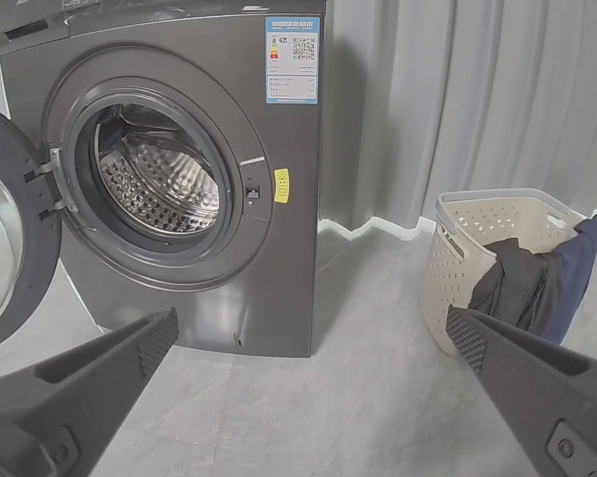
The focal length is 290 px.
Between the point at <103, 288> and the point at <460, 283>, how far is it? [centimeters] About 80.8 cm, straight-line.
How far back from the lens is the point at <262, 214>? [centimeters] I'd estimate 45.6 cm.
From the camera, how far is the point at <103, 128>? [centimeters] The depth is 57.8 cm.
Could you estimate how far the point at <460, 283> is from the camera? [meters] Depth: 0.582 m.
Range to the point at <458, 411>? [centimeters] About 57.7 cm.
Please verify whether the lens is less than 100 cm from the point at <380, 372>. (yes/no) Yes
